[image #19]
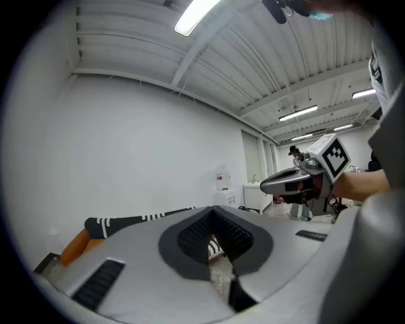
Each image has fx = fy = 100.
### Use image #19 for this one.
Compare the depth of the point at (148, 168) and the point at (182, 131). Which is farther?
point at (182, 131)

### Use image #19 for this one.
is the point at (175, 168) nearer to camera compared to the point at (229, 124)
yes

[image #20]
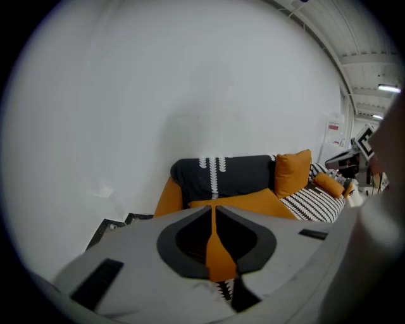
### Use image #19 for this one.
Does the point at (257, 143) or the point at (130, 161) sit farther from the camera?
point at (257, 143)

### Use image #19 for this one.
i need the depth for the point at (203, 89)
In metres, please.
1.66

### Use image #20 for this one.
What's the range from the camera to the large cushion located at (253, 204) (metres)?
0.42

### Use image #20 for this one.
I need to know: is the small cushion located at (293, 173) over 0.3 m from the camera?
yes

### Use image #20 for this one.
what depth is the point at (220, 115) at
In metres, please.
0.58

